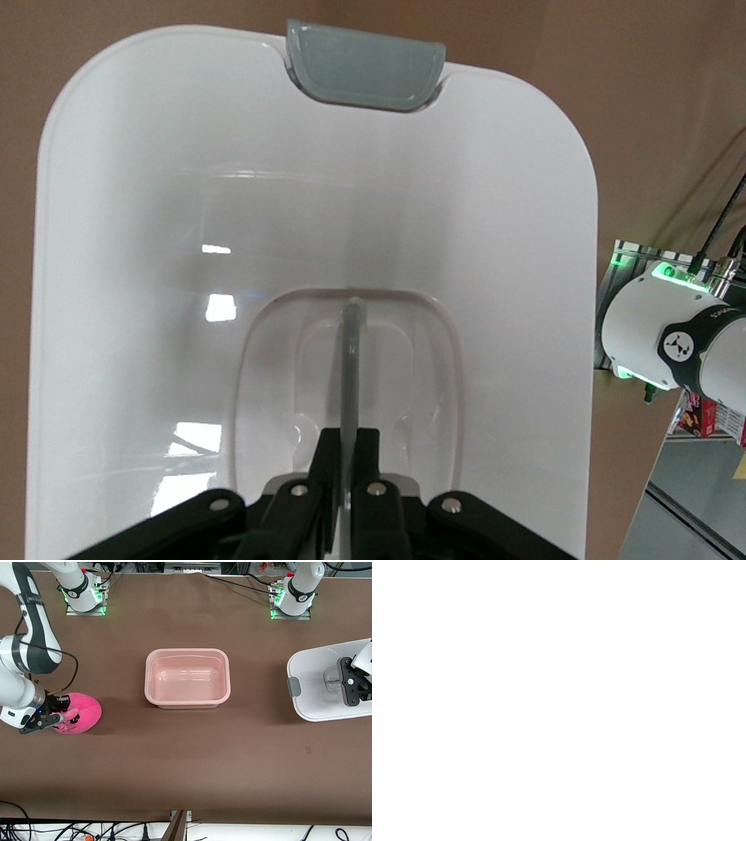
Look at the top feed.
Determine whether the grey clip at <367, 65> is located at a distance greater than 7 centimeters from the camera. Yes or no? yes
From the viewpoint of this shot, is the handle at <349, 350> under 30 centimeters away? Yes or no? yes
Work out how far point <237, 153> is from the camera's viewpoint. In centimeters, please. 16.7
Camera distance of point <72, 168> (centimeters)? 14.8
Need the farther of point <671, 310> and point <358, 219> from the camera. point <671, 310>
